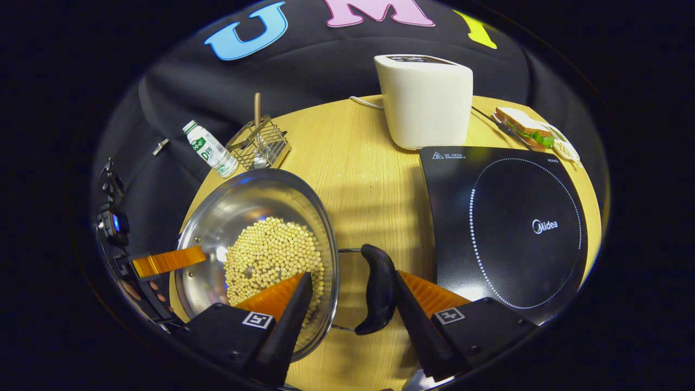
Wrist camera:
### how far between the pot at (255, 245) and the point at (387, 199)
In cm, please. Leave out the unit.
21.0

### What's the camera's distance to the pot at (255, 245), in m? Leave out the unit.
0.231

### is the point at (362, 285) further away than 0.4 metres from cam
no

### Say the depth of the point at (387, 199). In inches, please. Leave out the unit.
9.3

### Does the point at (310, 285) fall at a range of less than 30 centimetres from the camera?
yes

